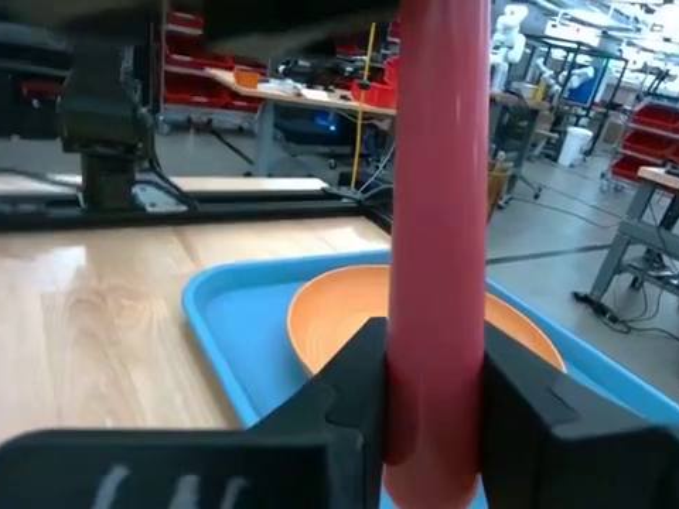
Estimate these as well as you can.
What's the distance from my viewpoint to point (429,147)? The camera is 0.08 metres from point (429,147).
what is distance between point (429,147) and point (266,101) Straight line: 2.66 metres.
i need the depth for point (613,64) Looks like 5.06 metres.
Please report the distance between the lens and point (509,102). 3.30 metres from the camera.
How far apart, point to point, are point (613,64) and point (633,253)? The distance is about 2.80 metres.
Estimate the real-world distance between point (406,225) and point (306,142). Just about 3.21 metres.
